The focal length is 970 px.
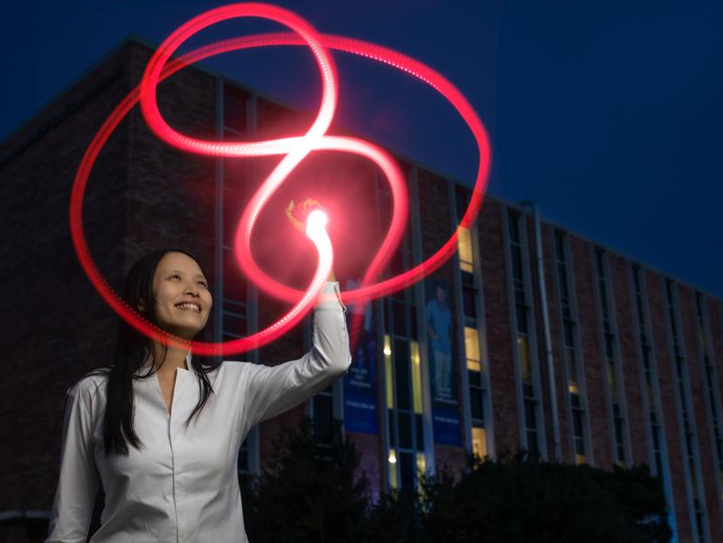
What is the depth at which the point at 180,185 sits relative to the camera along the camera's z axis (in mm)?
27234

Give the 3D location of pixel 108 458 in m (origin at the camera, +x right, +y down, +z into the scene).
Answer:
(-0.79, 0.59, 3.07)

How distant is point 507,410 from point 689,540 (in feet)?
48.8

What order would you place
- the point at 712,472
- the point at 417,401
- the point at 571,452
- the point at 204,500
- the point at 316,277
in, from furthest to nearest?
the point at 712,472 > the point at 571,452 > the point at 417,401 > the point at 316,277 > the point at 204,500

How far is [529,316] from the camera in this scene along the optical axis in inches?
1607

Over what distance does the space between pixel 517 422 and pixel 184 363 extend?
3510 centimetres

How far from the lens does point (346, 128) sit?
3171 cm

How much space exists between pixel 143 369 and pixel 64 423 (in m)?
0.32

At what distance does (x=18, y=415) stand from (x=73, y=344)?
3.31 meters

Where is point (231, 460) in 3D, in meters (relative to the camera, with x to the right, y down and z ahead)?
(-0.42, 0.61, 3.17)

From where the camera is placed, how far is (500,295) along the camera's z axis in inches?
1545

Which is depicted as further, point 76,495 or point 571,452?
point 571,452

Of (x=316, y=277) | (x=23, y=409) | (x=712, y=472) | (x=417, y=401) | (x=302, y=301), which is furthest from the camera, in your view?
(x=712, y=472)

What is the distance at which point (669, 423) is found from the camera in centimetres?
4738

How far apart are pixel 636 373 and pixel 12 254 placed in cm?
2949

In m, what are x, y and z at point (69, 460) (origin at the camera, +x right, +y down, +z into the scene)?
(-0.95, 0.62, 3.19)

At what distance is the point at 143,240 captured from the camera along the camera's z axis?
84.2 ft

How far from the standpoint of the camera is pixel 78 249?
13280mm

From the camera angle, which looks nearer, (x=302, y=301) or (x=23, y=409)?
(x=302, y=301)

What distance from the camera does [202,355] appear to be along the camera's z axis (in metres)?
3.59

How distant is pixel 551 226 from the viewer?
44.6 m

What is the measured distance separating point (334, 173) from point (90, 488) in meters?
28.8

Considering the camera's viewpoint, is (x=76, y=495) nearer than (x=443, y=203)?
Yes
